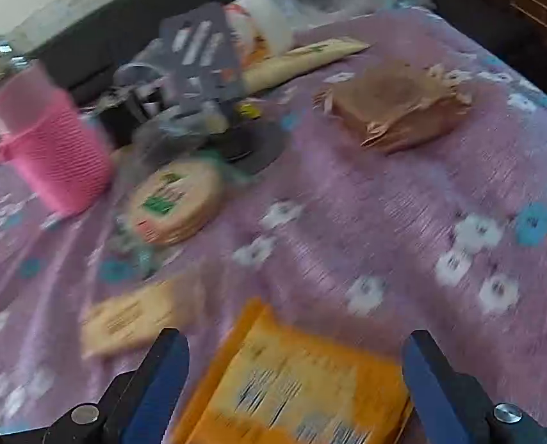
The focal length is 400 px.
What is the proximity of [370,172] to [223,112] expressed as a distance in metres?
0.143

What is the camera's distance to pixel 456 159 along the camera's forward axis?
0.223m

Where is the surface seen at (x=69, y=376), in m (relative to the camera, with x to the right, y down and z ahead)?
(-0.134, 0.099, 0.218)

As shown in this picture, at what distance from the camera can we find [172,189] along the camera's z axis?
291mm

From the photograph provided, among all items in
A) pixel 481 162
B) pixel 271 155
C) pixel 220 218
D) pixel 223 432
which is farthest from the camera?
pixel 271 155

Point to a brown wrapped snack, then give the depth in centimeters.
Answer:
(398, 107), 24.5 centimeters

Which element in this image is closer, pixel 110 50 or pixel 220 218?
pixel 220 218

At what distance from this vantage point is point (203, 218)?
0.886 ft

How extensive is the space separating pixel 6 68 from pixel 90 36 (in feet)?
3.913

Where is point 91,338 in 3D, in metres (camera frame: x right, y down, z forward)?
(-0.115, 0.072, 0.223)

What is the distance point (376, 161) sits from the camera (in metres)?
0.250

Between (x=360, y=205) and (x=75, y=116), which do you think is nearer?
(x=360, y=205)

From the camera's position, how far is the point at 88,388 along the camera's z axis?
20.7 centimetres

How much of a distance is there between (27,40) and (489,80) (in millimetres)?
1769

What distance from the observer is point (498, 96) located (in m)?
0.243

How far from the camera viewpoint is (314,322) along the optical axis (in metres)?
0.188

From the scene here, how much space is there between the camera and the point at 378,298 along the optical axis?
183 millimetres

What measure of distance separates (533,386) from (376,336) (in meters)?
0.075

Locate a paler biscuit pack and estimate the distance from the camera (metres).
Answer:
[138,318], 0.221 metres

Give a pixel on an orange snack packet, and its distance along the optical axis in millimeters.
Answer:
(302, 427), 141 millimeters

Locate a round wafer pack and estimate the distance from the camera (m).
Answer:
(177,203), 0.278 m
